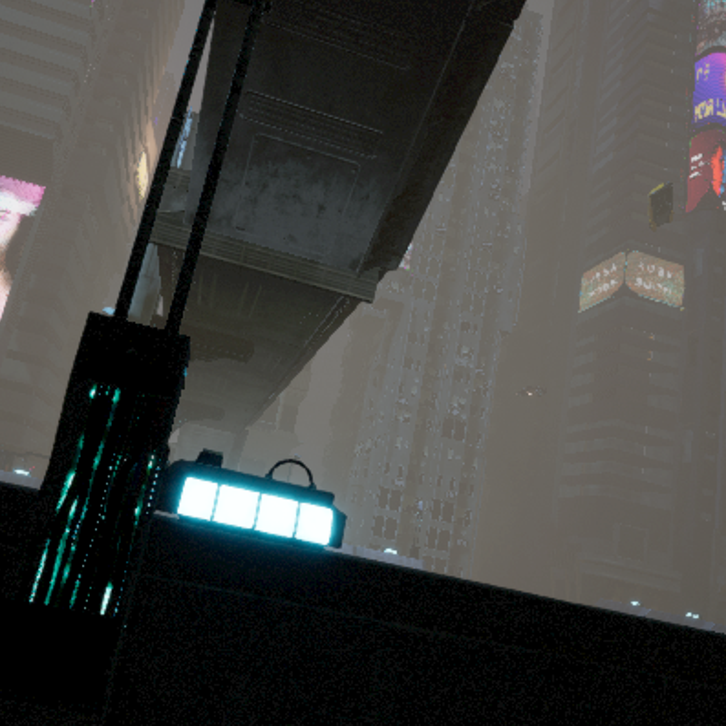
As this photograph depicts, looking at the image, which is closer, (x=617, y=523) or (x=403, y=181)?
(x=403, y=181)

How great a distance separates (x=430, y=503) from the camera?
62976mm

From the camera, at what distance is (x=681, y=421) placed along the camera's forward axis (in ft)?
250

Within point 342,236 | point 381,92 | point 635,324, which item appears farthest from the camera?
point 635,324

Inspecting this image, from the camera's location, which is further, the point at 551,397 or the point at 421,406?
the point at 551,397

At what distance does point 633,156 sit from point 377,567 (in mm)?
92545

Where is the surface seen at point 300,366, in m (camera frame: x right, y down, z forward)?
(-2.71, 0.18, 24.76)

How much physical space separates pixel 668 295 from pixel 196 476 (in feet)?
284

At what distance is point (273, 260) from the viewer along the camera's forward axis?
13582mm

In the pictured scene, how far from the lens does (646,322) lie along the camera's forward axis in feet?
257

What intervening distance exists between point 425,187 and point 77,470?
11094 millimetres

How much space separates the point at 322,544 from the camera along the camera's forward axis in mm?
3995

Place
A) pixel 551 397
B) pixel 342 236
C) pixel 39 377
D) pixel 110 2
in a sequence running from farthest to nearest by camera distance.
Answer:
pixel 551 397, pixel 110 2, pixel 39 377, pixel 342 236

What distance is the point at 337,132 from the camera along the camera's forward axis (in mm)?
11930

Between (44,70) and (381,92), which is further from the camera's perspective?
(44,70)

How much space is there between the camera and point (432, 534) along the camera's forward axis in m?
62.5

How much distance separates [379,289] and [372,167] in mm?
58661

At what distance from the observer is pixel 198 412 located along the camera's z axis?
32.2m

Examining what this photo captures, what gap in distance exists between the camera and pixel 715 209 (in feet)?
265

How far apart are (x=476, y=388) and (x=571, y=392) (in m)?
19.7

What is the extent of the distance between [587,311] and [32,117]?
2798 inches

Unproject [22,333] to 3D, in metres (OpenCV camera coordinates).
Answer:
(-33.68, -2.93, 54.50)

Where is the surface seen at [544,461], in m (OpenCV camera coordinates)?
(23.43, 13.19, 80.01)
